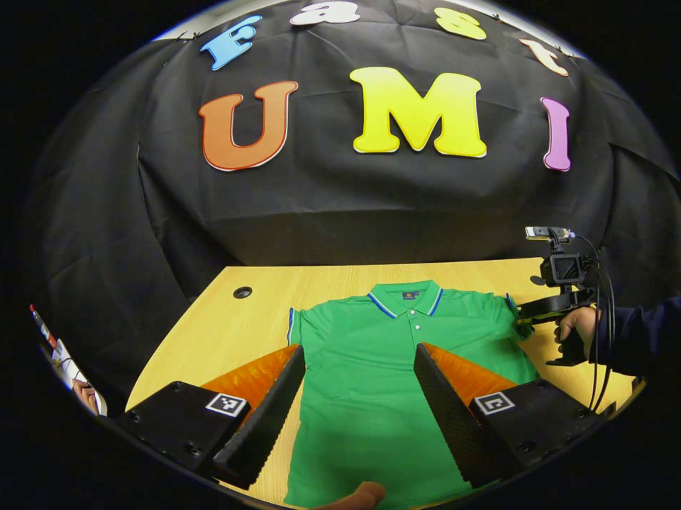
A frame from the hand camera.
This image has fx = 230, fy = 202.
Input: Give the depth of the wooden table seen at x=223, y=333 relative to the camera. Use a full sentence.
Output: The estimated depth of the wooden table seen at x=223, y=333 from the camera is 41.6 cm.
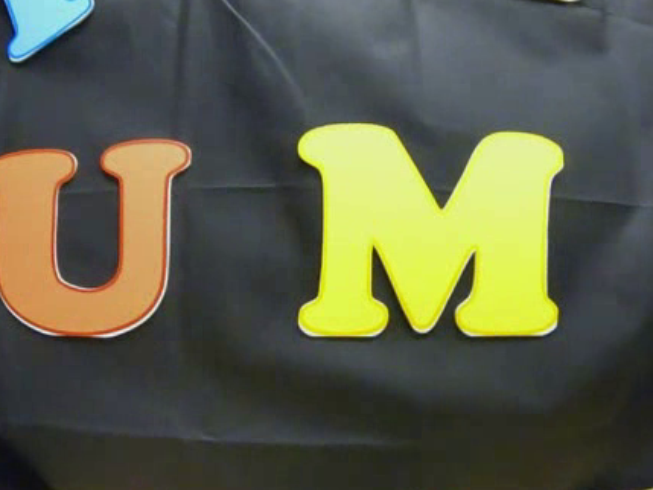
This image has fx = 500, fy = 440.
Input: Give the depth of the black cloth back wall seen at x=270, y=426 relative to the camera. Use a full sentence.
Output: The estimated depth of the black cloth back wall seen at x=270, y=426 from the camera is 57.7 cm.
